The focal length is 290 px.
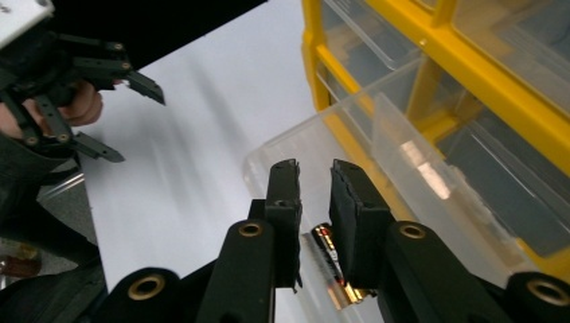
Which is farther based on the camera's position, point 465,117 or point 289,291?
point 289,291

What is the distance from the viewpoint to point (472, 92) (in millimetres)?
125

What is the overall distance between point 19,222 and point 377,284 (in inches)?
23.69

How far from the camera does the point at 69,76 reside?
27.3 cm

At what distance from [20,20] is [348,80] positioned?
26.2cm

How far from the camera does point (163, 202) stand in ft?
1.212

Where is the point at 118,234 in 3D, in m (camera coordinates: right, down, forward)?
(-0.206, 0.091, 0.360)

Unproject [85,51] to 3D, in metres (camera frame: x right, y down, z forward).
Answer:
(-0.193, -0.106, 0.281)

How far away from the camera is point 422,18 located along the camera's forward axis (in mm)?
136

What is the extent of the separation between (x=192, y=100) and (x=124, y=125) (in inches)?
4.41

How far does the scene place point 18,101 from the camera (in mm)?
252

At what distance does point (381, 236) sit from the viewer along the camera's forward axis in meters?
0.073

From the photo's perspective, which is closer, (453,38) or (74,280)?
(453,38)

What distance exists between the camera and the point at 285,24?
47.4 centimetres

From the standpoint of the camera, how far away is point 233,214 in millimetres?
344

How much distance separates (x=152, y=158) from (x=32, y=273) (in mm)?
1040

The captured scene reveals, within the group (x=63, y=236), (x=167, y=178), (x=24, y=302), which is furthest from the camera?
(x=63, y=236)
